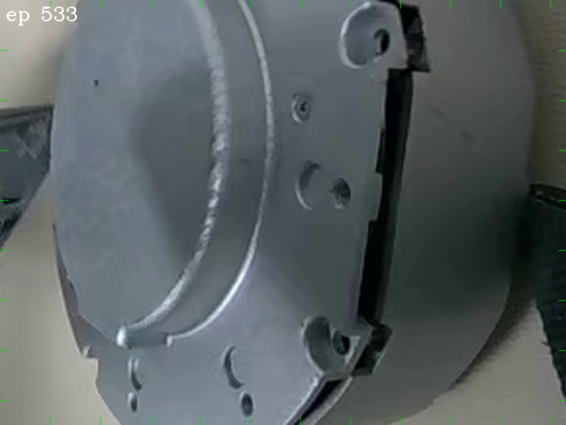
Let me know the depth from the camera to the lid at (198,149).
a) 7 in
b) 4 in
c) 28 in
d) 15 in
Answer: b
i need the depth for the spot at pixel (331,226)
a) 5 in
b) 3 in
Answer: b
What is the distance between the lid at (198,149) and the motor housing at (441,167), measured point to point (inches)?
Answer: 1 in
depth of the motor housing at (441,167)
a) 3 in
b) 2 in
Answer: a
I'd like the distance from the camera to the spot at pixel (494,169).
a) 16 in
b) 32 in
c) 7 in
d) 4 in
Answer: d
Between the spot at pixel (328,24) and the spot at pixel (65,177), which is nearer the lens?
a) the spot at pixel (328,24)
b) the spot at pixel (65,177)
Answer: a
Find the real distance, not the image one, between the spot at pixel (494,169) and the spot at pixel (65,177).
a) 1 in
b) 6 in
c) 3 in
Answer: c
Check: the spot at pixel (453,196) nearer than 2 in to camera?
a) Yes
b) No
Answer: b
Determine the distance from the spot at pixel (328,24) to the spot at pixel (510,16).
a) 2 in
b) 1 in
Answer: b
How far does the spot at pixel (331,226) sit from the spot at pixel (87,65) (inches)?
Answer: 2 in
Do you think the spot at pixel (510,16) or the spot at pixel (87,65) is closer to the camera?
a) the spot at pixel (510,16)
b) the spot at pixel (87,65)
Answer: a
